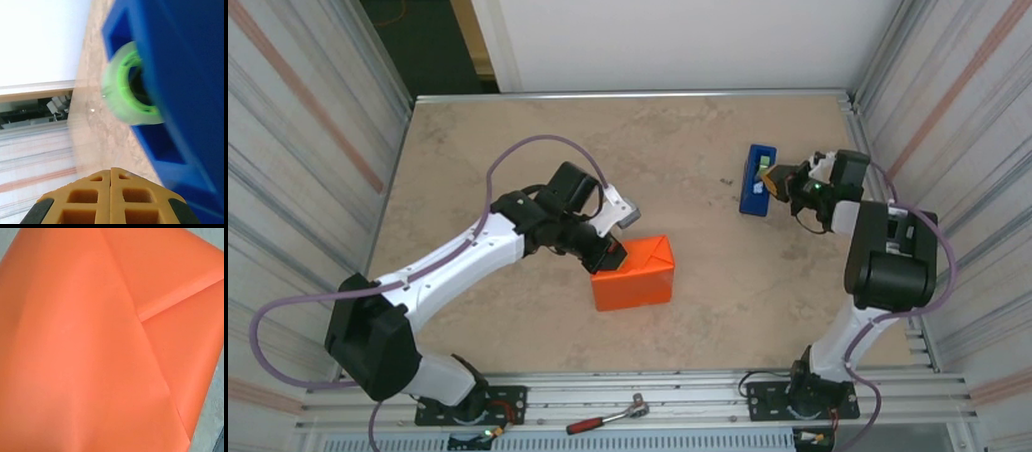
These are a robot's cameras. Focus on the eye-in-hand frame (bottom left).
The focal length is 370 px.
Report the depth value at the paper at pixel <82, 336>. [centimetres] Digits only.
9.4
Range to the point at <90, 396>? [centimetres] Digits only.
9.4
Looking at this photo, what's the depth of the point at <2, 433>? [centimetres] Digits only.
8.4
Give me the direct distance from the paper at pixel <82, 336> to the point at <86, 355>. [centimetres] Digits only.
0.5
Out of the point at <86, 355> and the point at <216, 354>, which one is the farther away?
point at <216, 354>
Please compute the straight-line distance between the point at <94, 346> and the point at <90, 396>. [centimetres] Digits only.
1.3
